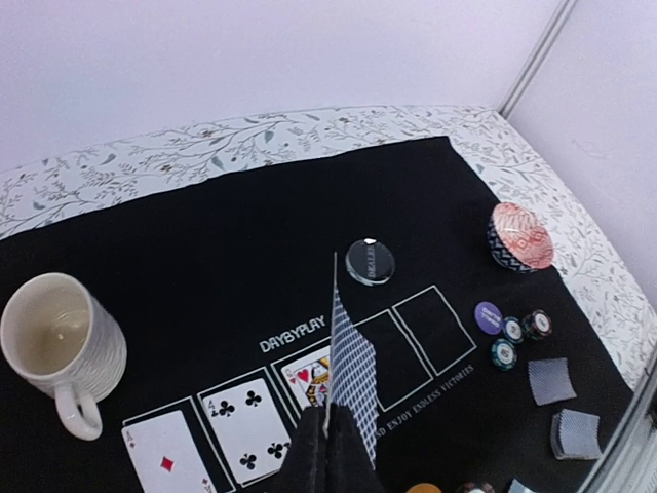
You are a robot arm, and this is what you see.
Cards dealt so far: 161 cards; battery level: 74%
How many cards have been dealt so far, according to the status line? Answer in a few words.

161 cards

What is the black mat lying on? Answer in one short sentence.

The black mat is lying on a white surface with a floral pattern.

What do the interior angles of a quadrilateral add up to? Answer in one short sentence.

The interior angles of a quadrilateral add up to 360 degrees.

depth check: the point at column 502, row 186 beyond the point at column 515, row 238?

yes

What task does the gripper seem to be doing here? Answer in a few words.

Dealing playing cards onto a mat

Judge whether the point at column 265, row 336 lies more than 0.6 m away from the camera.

no

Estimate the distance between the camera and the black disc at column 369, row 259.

about 0.417 m

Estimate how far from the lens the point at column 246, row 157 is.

about 0.476 m

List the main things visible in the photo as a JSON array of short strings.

["mug", "patterned bowl", "playing cards", "poker chips", "dealer button", "black card mat", "floral tablecloth", "gripper"]

